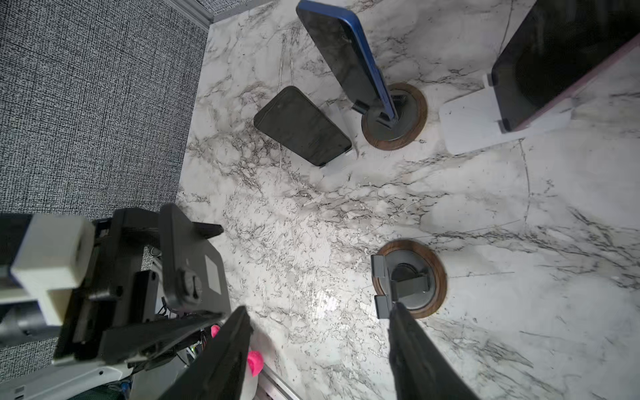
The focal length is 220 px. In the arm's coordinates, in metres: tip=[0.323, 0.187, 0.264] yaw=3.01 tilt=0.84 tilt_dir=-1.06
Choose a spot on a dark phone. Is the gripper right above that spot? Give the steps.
Dark phone: pixel (572, 36)
Where the gripper would land: (410, 260)
Gap right in the picture ≈ 0.129 m
Gap up in the picture ≈ 0.148 m
Picture right, in the arm's axes = (cos(yaw), sin(yaw)) = (cos(3.01), sin(3.01)) = (-0.991, 0.131)
Picture up, in the arm's axes = (-sin(yaw), cos(yaw)) = (-0.131, -0.991)
Move = gap right · picture right + gap up · picture up = 0.129 · (-0.991, 0.131) + 0.148 · (-0.131, -0.991) = (-0.147, -0.130) m
Target = tip + move = (0.323, 0.187) + (-0.147, -0.130) = (0.176, 0.057) m
Length of the move = √((-0.147)² + (-0.130)²) = 0.196 m
Lined up (within 0.02 m)? 0.196 ≥ 0.02, so no
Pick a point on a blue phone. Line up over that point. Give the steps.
Blue phone: pixel (332, 24)
Where the gripper would land: (410, 260)
Gap right in the picture ≈ -0.013 m
Gap up in the picture ≈ 0.186 m
Picture right, in the arm's axes = (cos(yaw), sin(yaw)) = (cos(3.01), sin(3.01)) = (-0.991, 0.131)
Picture up, in the arm's axes = (-sin(yaw), cos(yaw)) = (-0.131, -0.991)
Move = gap right · picture right + gap up · picture up = -0.013 · (-0.991, 0.131) + 0.186 · (-0.131, -0.991) = (-0.011, -0.186) m
Target = tip + move = (0.323, 0.187) + (-0.011, -0.186) = (0.312, 0.001) m
Length of the move = √((-0.011)² + (-0.186)²) = 0.186 m
Lined up to begin with (within 0.02 m)? 0.186 ≥ 0.02, so no
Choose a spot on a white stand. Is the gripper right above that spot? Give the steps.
White stand: pixel (470, 115)
Where the gripper would land: (410, 260)
Gap right in the picture ≈ 0.081 m
Gap up in the picture ≈ 0.165 m
Picture right, in the arm's axes = (cos(yaw), sin(yaw)) = (cos(3.01), sin(3.01)) = (-0.991, 0.131)
Picture up, in the arm's axes = (-sin(yaw), cos(yaw)) = (-0.131, -0.991)
Move = gap right · picture right + gap up · picture up = 0.081 · (-0.991, 0.131) + 0.165 · (-0.131, -0.991) = (-0.102, -0.153) m
Target = tip + move = (0.323, 0.187) + (-0.102, -0.153) = (0.221, 0.034) m
Length of the move = √((-0.102)² + (-0.153)²) = 0.184 m
Lined up (within 0.02 m)? 0.184 ≥ 0.02, so no
